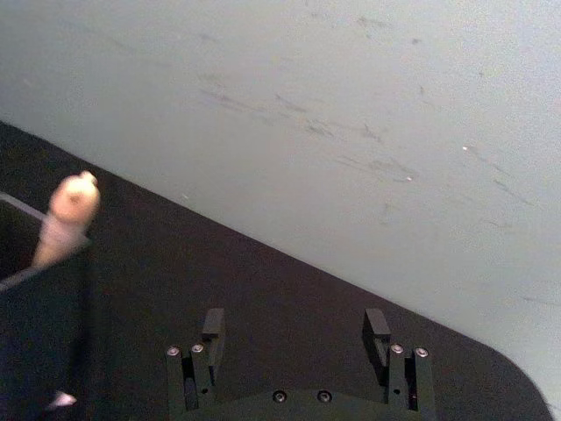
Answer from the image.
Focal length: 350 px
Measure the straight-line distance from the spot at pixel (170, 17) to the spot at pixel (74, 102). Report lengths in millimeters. 199
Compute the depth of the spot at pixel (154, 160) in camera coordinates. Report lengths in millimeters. 480
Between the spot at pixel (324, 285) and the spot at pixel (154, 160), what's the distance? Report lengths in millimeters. 286
